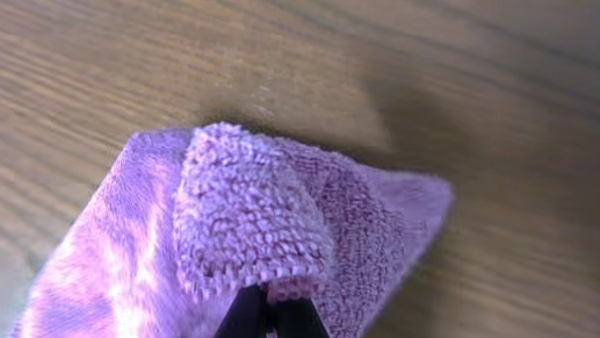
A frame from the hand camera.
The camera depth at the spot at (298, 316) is 7.1cm.
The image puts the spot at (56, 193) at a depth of 21.8cm.
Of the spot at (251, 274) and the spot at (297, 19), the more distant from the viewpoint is the spot at (297, 19).
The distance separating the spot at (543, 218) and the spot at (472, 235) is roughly 3.8cm.
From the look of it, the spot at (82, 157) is 22.1cm from the camera.
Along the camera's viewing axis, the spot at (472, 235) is 20.9cm out.
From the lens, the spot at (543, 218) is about 20.9cm away.
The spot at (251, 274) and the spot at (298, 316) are 1.6cm apart.
